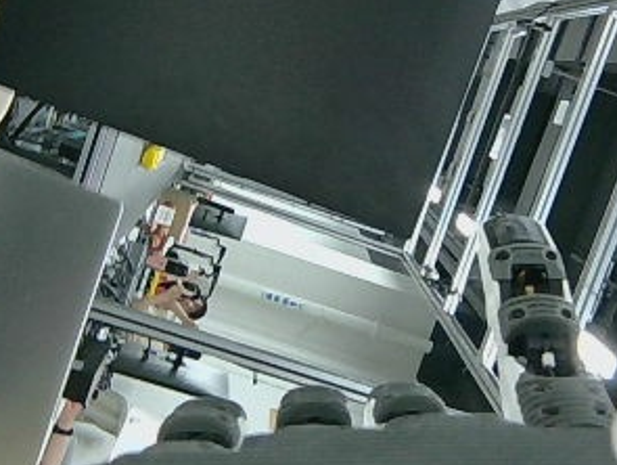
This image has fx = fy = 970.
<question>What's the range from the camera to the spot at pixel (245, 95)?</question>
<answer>~64 cm</answer>
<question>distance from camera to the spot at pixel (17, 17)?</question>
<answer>~65 cm</answer>
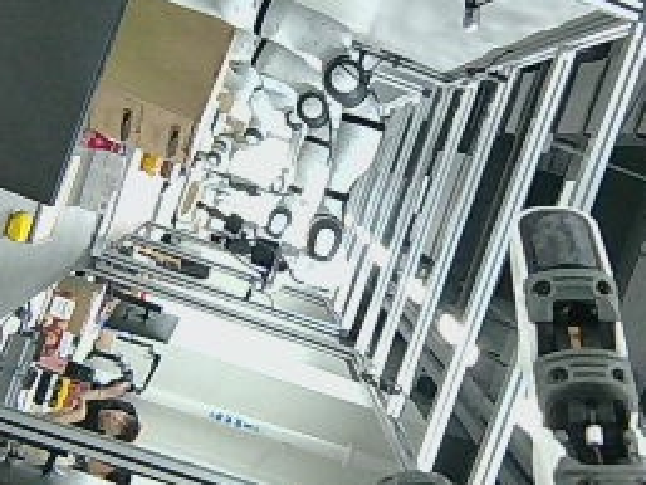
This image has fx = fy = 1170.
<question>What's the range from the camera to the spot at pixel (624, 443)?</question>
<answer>~21 cm</answer>
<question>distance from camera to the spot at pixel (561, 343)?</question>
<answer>~23 cm</answer>
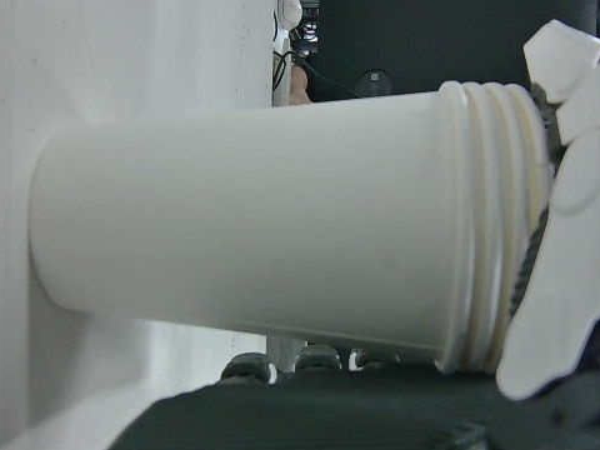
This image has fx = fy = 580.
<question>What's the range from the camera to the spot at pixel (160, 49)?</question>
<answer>~23 cm</answer>
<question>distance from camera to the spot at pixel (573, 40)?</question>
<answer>~10 cm</answer>
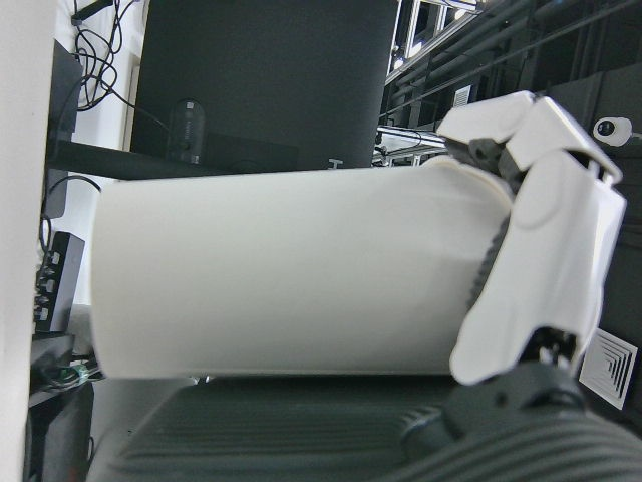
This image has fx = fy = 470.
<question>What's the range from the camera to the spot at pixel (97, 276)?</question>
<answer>~12 cm</answer>
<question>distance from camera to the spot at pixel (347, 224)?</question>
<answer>~11 cm</answer>
